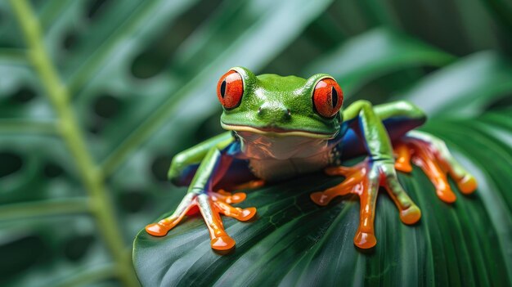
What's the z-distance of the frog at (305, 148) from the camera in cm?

The frog at (305, 148) sits about 13 cm away.

